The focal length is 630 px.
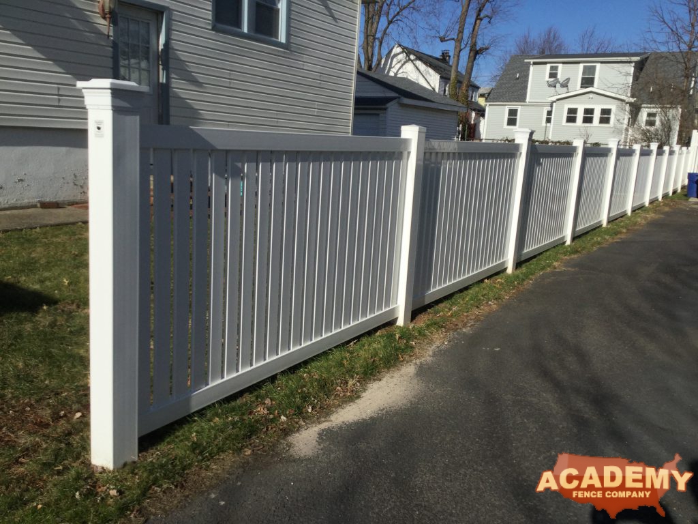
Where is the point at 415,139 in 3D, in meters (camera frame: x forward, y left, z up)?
(5.13, -0.54, 0.99)

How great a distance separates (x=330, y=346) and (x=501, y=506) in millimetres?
1926

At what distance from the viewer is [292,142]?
12.6ft

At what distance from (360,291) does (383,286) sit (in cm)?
37

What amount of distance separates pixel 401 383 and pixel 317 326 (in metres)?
0.71

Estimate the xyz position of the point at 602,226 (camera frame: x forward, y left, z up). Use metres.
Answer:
(12.25, -4.90, 0.68)

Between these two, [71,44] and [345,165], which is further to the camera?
[71,44]

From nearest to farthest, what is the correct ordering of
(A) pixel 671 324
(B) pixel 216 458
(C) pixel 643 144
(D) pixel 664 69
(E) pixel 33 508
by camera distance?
(E) pixel 33 508 → (B) pixel 216 458 → (A) pixel 671 324 → (C) pixel 643 144 → (D) pixel 664 69

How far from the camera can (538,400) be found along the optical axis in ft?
14.0

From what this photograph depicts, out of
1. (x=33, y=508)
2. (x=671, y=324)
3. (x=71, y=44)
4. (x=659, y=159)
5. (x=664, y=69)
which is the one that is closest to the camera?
(x=33, y=508)

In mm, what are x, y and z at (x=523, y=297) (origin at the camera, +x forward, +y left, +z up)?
(6980, -1919, -394)

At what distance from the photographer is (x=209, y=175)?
3.31 meters

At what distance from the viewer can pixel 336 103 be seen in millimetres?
13703

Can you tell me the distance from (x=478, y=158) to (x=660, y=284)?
10.6 ft

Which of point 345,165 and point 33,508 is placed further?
point 345,165

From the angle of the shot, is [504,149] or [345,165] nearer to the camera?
[345,165]

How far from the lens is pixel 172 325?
3.33 metres

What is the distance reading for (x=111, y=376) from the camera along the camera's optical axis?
2.93 m

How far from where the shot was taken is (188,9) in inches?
403

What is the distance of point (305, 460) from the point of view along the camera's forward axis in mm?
3367

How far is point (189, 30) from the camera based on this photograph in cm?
1030

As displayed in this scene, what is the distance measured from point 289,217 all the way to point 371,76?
968 inches

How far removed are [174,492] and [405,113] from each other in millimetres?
23847
